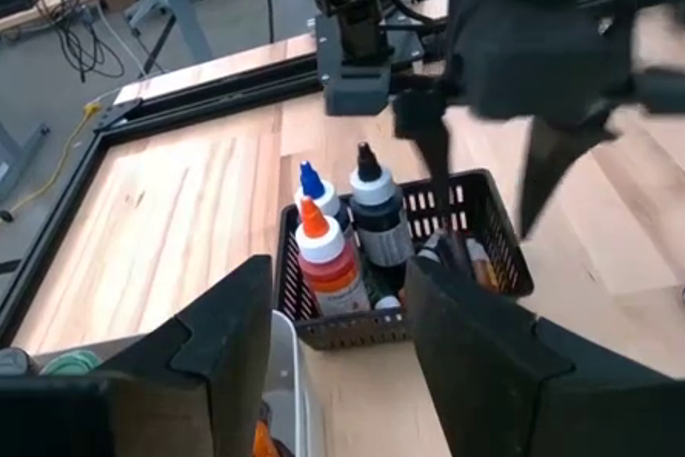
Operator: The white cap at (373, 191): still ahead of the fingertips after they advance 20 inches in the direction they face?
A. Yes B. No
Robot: B.
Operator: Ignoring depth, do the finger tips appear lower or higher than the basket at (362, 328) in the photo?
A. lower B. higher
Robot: B.
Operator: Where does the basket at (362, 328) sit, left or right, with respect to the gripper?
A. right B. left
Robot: A.
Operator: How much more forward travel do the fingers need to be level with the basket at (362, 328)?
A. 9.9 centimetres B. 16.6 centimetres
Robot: B.
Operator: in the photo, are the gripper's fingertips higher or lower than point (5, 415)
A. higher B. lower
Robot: A.
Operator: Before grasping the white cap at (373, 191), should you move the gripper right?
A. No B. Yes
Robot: B.
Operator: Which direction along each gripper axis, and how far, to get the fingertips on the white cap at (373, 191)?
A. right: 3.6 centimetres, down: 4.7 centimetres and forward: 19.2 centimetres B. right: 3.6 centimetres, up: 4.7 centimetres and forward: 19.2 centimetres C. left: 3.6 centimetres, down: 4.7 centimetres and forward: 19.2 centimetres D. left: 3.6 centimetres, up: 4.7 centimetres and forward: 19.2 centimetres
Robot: A.
